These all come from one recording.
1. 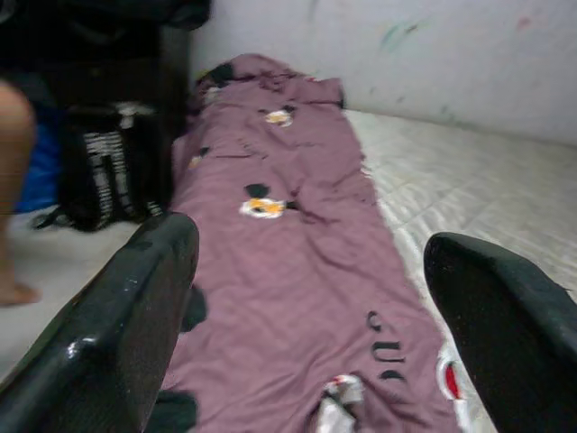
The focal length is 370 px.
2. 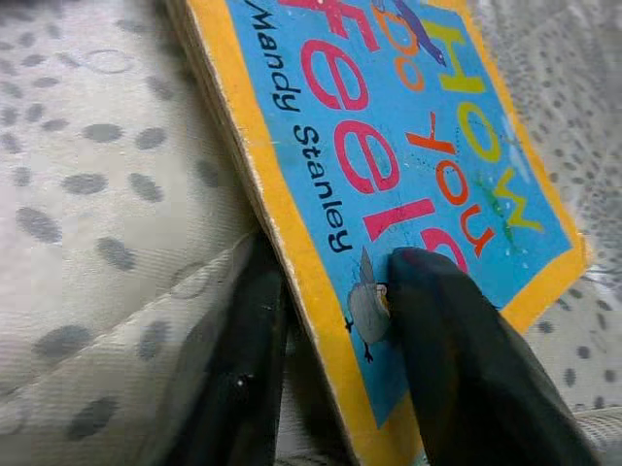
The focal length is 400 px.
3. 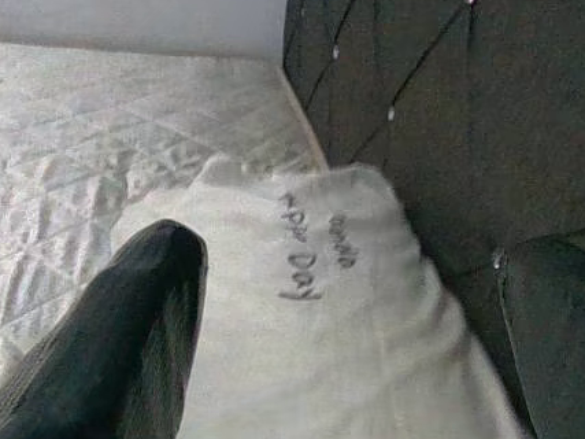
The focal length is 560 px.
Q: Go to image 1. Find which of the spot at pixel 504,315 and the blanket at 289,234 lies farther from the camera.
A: the blanket at 289,234
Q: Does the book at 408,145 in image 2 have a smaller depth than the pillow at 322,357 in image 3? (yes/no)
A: yes
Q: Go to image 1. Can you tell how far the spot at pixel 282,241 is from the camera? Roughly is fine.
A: 668 millimeters
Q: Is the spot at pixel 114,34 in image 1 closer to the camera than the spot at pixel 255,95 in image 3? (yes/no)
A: yes
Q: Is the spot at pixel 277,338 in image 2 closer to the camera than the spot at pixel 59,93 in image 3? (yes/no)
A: yes
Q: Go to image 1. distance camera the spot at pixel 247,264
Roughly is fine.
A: 605 millimeters
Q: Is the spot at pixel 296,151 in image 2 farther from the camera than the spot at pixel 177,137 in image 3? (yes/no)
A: no
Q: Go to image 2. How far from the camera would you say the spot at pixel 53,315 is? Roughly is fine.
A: 75 millimeters
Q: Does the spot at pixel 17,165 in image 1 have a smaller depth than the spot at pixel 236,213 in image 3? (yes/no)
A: no
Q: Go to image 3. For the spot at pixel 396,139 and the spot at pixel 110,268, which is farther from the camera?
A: the spot at pixel 396,139
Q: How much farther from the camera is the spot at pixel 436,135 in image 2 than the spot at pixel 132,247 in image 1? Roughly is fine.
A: 58 millimeters
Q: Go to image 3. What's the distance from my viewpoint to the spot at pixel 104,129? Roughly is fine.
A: 984 millimeters
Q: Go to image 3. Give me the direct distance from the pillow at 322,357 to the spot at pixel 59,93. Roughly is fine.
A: 903 millimeters
